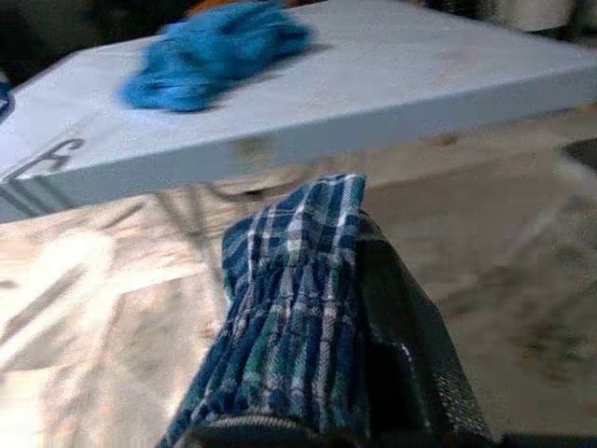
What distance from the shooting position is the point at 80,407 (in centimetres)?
96.1

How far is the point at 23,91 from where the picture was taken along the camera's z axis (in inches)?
26.30

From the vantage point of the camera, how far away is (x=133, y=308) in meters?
1.20

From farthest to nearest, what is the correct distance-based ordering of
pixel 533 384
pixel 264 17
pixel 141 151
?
pixel 533 384 > pixel 264 17 > pixel 141 151

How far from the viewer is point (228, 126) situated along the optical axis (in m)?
0.37

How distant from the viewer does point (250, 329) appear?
67 mm

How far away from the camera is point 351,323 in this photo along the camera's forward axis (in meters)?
0.06

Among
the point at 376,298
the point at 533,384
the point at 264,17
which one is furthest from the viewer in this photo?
the point at 533,384

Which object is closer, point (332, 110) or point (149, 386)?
point (332, 110)

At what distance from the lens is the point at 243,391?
0.06 metres

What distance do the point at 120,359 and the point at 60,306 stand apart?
382 millimetres

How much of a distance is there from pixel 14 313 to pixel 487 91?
152.8 cm

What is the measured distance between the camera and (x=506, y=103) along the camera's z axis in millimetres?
382

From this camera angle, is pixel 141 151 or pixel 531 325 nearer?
pixel 141 151

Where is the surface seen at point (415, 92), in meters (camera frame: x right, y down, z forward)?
(0.119, -0.127, 0.378)

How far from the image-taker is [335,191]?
0.09 meters

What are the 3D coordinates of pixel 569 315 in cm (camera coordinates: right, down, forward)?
(67.6, 23.9, 93.3)

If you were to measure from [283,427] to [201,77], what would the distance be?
436mm

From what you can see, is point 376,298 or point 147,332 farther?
point 147,332

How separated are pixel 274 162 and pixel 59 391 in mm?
1024

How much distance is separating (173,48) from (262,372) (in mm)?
470

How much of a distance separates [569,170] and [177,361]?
1.06 m

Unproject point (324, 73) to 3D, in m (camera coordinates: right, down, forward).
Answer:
(0.033, -0.182, 0.469)
